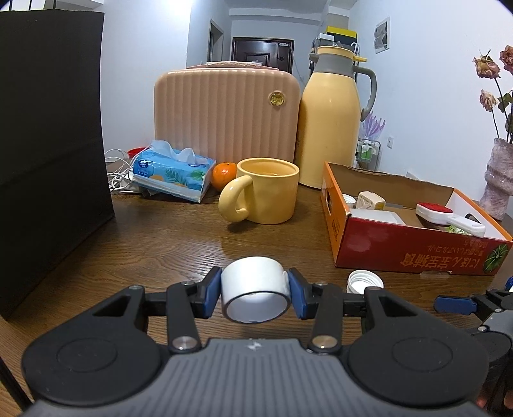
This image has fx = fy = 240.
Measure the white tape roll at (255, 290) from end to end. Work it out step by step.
Real span ≈ 3.8 cm
Edge pixels: (221, 291), (289, 288)
Span in pixels = √((289 − 221)² + (291 − 288)²) = 68 px
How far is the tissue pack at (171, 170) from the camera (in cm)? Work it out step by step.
Real span ≈ 7.5 cm
Edge pixels: (165, 193), (178, 150)
Span in pixels = √((178 − 165)² + (193 − 150)²) = 45 px
Distance = focal length × real span / span in pixels = 240 × 7.5 / 45 = 40.0 cm
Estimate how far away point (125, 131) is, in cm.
253.2
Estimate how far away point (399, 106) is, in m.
1.471
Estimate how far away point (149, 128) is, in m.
2.506
